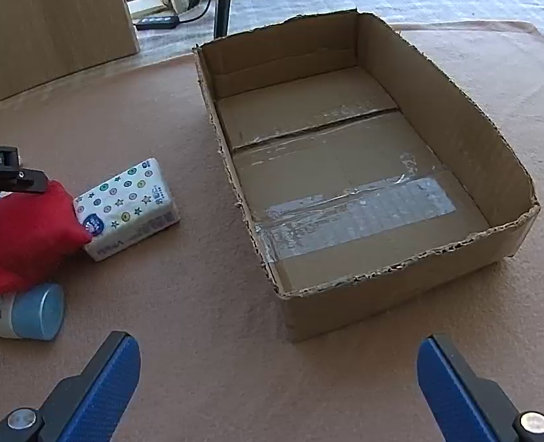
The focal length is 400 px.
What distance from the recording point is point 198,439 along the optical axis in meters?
0.21

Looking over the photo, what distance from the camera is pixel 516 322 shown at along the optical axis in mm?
221

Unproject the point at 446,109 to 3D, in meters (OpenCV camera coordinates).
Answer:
(0.132, -0.085, 0.279)

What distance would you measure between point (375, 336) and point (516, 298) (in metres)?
0.10

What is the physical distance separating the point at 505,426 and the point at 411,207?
222 mm

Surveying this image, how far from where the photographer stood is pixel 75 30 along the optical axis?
0.45 meters

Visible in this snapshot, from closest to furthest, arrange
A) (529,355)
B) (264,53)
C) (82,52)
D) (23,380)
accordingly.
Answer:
(529,355), (23,380), (264,53), (82,52)

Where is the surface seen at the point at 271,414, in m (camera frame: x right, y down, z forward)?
(-0.001, 0.110, 0.212)

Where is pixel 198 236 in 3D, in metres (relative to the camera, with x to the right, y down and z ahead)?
(-0.054, 0.011, 0.293)

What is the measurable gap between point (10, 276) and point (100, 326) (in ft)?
0.25

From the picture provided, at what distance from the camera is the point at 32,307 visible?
24.1 centimetres

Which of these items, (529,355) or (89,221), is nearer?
(529,355)

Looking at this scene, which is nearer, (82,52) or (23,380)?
(23,380)

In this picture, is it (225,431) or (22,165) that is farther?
(22,165)

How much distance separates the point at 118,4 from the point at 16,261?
0.36m

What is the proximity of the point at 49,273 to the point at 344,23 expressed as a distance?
34.0 cm

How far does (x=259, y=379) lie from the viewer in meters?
0.23

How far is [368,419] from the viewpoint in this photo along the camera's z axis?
0.20 m

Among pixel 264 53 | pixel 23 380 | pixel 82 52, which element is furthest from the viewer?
pixel 82 52

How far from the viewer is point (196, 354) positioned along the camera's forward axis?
0.24m

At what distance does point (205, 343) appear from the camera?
0.24m

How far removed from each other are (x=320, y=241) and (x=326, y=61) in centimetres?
20.5

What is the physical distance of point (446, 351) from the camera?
9.5 centimetres
